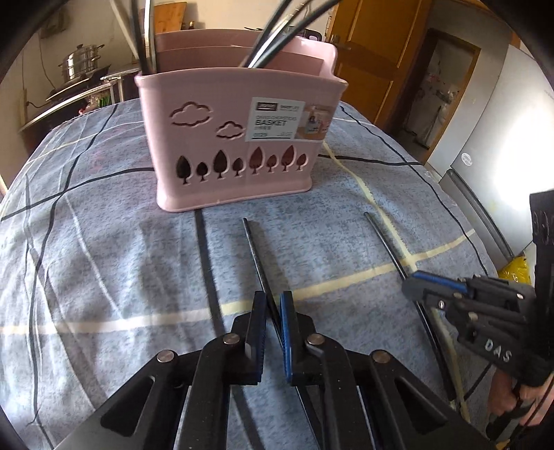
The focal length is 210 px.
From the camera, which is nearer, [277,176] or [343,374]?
[343,374]

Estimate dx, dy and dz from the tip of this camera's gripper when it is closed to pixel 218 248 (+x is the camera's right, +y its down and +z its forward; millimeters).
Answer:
(-38, -30, 12)

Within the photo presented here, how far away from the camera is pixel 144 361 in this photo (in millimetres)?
90

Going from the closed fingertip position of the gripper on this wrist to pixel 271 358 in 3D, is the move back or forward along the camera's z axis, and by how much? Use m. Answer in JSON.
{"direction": "back", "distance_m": 0.023}

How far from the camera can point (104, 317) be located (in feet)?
0.315

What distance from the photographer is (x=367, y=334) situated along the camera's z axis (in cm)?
12.4

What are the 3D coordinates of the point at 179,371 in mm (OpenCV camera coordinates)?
(-35, 48, 63)

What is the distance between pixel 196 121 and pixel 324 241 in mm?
127

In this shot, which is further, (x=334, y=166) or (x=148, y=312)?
(x=334, y=166)

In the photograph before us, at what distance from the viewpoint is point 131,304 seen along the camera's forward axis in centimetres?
10.6

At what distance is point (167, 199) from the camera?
15.3 centimetres

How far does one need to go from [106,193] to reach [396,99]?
1950 millimetres

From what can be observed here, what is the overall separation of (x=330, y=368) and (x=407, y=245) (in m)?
0.165

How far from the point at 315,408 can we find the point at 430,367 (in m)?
0.101

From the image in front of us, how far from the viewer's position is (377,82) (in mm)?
1090

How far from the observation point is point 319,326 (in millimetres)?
123

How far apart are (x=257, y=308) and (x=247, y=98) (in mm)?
122

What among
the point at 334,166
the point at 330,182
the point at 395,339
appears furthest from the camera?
the point at 334,166

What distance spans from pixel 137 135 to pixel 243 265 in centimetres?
23.4

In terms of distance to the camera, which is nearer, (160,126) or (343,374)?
(343,374)

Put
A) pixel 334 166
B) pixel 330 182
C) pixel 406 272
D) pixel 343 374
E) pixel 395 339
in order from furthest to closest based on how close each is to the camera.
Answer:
1. pixel 334 166
2. pixel 330 182
3. pixel 406 272
4. pixel 395 339
5. pixel 343 374

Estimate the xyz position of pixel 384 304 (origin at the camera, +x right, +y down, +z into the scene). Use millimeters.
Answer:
(82, 46, 139)

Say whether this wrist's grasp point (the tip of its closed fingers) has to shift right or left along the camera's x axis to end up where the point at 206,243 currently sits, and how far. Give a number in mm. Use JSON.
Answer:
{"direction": "left", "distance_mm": 47}

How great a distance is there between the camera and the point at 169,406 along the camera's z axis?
0.155 feet

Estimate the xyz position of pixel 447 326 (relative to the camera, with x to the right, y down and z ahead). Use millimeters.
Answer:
(157, 76, 133)

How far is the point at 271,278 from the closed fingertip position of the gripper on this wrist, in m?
0.013

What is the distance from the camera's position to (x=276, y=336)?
0.116 metres
